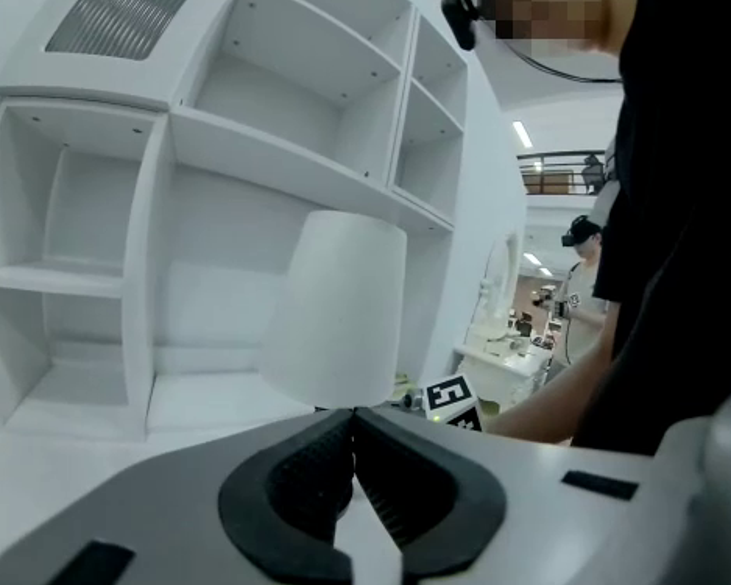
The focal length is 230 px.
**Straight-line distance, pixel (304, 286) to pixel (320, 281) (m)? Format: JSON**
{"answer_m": 0.016}

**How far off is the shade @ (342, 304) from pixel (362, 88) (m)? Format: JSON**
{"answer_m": 0.652}

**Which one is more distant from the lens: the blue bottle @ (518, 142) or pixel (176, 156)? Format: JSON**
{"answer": null}

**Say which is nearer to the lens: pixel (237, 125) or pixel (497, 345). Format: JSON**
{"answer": "pixel (237, 125)"}

